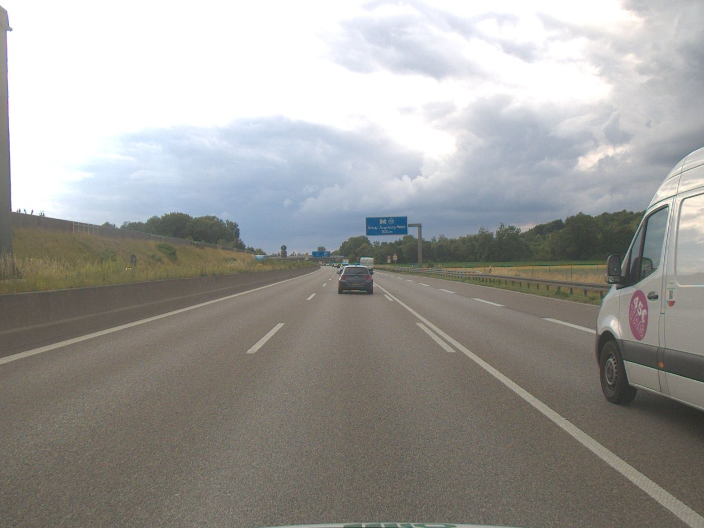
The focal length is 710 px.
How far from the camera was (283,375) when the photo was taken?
387 inches

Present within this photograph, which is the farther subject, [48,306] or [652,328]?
[48,306]

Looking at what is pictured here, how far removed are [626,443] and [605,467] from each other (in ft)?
2.49

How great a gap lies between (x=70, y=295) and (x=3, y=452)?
10.4m

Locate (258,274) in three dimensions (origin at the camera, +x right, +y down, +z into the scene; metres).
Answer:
(-6.31, 0.67, 48.30)

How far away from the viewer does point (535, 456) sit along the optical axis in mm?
5661

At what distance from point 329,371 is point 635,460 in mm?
5157

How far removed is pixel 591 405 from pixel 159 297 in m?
17.4

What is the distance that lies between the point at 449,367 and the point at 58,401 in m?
5.37

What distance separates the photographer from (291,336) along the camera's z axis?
15020mm

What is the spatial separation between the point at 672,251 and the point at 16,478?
577 centimetres

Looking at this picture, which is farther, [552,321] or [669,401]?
[552,321]

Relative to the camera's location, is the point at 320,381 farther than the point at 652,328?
Yes

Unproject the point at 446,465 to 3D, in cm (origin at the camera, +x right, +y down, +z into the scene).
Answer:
(73, 147, 543)

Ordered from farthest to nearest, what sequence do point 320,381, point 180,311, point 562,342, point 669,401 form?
point 180,311
point 562,342
point 320,381
point 669,401

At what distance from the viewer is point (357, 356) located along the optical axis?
11.8m

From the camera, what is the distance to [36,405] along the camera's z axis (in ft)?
25.1

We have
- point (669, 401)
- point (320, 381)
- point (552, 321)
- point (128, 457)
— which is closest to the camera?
point (128, 457)

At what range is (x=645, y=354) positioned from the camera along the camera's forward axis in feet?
24.0

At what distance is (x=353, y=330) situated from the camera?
53.5ft

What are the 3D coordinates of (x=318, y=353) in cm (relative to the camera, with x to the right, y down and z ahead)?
(-57, 145, 1217)

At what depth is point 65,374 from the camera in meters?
9.80

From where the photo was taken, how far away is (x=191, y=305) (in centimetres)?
2512
